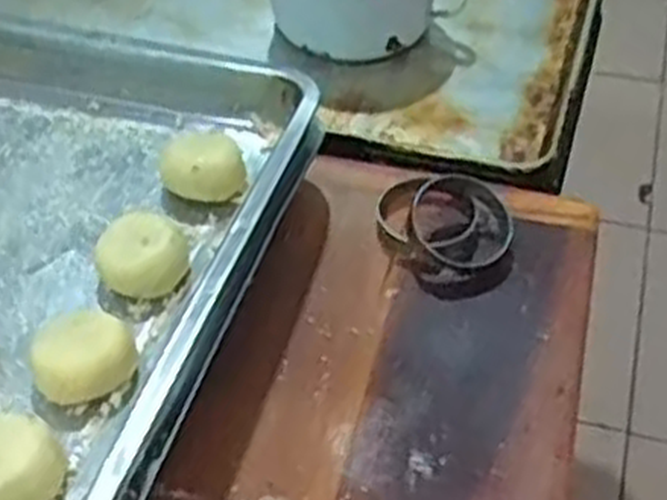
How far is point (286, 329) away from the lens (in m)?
0.620

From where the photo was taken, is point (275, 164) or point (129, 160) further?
point (129, 160)

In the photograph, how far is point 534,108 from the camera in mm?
810

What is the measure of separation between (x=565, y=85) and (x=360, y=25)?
17.1 centimetres

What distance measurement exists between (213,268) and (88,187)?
15.1 centimetres

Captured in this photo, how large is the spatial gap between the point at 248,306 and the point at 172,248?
0.072 meters

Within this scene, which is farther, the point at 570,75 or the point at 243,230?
the point at 570,75

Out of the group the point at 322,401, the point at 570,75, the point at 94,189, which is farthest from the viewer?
the point at 570,75

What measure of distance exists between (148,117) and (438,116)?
0.745 feet

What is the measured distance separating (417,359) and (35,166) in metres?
0.284

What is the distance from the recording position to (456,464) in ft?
1.797

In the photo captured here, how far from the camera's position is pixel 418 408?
22.65 inches

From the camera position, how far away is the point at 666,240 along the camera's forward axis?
1480mm

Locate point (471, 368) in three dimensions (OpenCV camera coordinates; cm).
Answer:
(8.2, 7.1, 59.8)

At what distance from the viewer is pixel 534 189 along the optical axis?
696mm

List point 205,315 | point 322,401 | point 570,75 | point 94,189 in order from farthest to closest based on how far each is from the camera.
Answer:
point 570,75, point 94,189, point 322,401, point 205,315

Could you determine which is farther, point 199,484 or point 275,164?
point 275,164

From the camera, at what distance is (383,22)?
824 mm

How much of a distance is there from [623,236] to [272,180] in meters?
1.025

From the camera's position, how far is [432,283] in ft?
2.099

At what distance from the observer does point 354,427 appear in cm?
56.6

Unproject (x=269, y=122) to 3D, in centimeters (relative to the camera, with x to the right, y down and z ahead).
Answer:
(-4.3, -8.6, 68.5)

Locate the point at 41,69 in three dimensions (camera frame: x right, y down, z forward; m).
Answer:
(-0.208, -0.128, 0.720)
